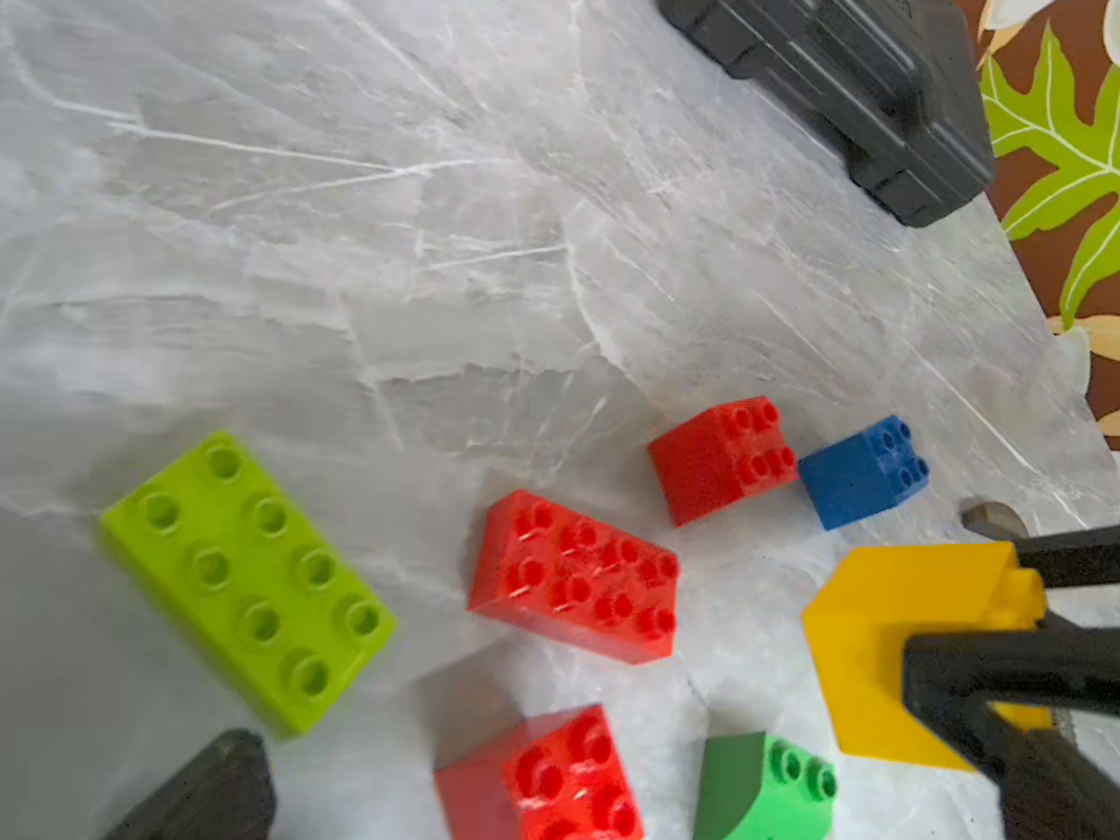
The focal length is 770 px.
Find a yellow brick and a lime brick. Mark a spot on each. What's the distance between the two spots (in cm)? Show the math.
Yellow brick: pixel (954, 588), depth ≈ 15.9 cm
Lime brick: pixel (216, 540), depth ≈ 17.6 cm
Difference across the image ≈ 16.2 cm
Depth difference = 17.6 − 15.9 = 1.7 cm
Straight-line distance = √(difference across the image² + depth difference²) = √(16.2² + 1.7²) = 16.3 cm
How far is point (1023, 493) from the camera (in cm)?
47.2
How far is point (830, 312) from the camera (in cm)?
41.8
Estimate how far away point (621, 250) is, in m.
0.33
